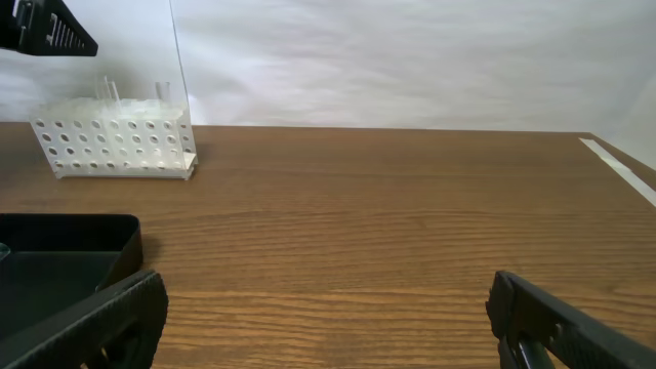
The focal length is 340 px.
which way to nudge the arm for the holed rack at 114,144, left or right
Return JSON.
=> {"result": "left"}
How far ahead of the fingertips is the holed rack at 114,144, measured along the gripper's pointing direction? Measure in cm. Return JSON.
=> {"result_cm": 32.3}
